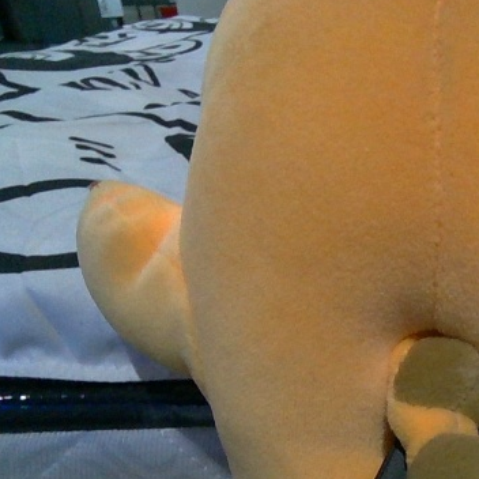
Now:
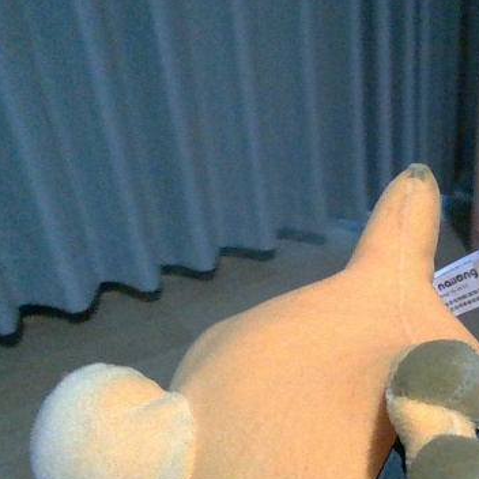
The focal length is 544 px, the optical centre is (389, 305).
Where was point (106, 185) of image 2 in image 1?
hidden
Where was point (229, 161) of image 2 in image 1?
hidden
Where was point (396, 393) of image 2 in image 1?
moved
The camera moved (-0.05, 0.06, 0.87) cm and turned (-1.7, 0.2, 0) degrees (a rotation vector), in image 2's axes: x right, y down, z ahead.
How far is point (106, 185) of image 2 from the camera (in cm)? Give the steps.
Same point in image 1: hidden, so can't triangulate
Depth ≈ 107.6 cm
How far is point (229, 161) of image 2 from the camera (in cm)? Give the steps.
Same point in image 1: hidden, so can't triangulate
Depth ≈ 119.2 cm
